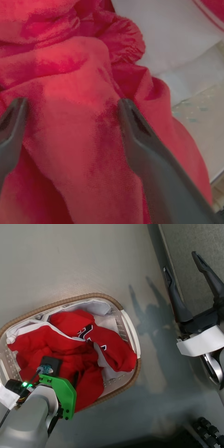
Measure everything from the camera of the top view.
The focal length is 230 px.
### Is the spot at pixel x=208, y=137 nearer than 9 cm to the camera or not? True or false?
false

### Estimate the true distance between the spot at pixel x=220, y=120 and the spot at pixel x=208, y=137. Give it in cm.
Somewhere around 1.5 cm.

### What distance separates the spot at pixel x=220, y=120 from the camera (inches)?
Roughly 6.4 in.

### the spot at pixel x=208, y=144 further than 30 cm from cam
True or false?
false

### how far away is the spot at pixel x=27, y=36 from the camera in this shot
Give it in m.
It's 0.119 m away.

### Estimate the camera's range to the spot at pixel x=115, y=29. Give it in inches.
5.7 in.

